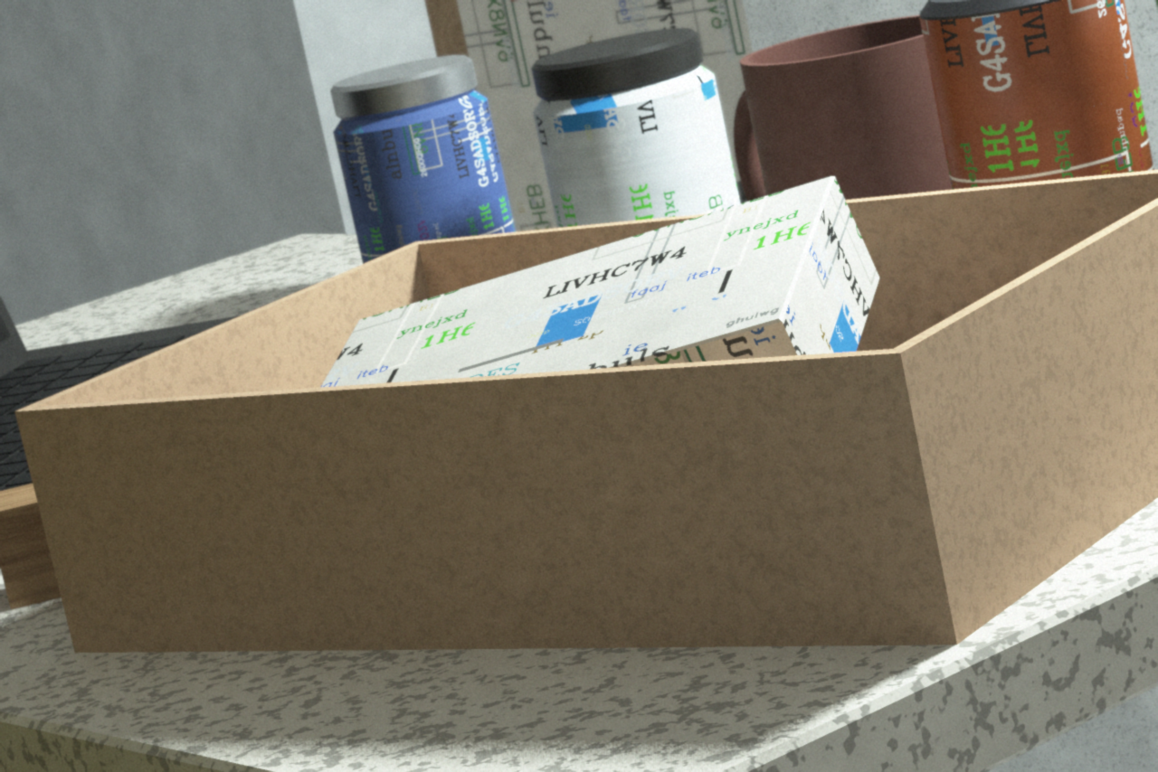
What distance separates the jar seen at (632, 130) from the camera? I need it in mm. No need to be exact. about 1388 millimeters
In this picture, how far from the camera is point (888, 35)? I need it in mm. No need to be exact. about 1292 millimeters
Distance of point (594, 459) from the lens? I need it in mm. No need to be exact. about 902 millimeters
